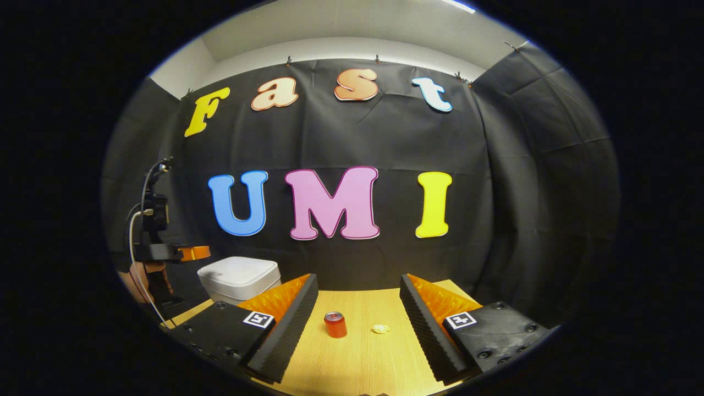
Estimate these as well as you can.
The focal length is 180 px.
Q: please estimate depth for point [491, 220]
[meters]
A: 0.733 metres
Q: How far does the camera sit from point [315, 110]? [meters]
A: 0.666 metres
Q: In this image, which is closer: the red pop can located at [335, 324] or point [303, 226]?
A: the red pop can located at [335, 324]
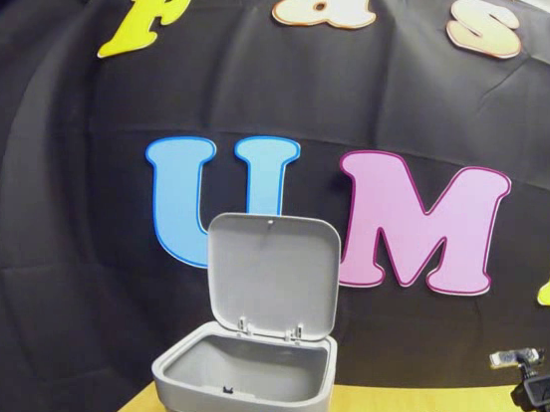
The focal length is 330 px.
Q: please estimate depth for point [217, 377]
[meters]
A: 0.448 metres
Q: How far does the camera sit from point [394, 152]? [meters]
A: 0.589 metres
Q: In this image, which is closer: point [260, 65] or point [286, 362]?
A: point [286, 362]
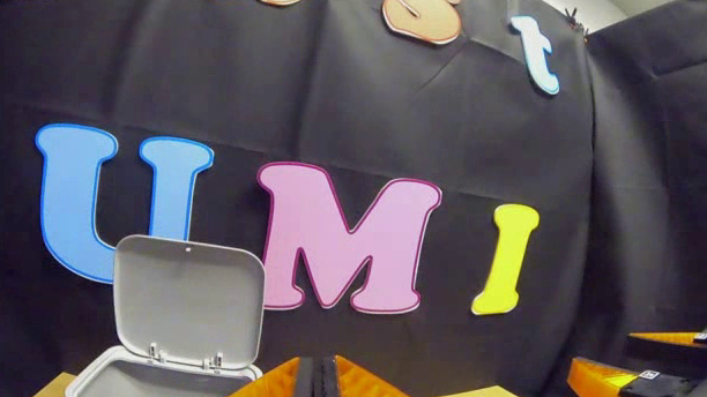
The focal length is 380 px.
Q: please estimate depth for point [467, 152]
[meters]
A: 0.753 metres
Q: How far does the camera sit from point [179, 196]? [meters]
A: 0.578 metres
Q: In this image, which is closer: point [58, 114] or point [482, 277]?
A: point [58, 114]
